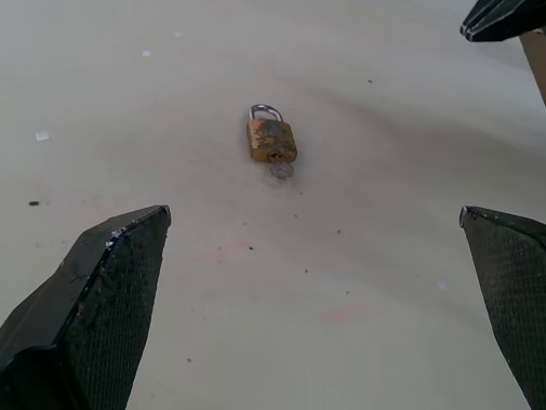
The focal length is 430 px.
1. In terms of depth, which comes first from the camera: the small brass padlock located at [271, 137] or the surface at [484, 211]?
the surface at [484, 211]
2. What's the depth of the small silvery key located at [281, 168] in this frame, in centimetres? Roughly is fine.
roughly 22 centimetres
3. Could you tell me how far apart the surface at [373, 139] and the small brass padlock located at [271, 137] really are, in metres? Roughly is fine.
roughly 0.07 metres
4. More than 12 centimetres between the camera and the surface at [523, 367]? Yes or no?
no
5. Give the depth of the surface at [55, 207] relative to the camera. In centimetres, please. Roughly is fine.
roughly 17 centimetres
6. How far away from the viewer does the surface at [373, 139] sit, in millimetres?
roughly 255 millimetres
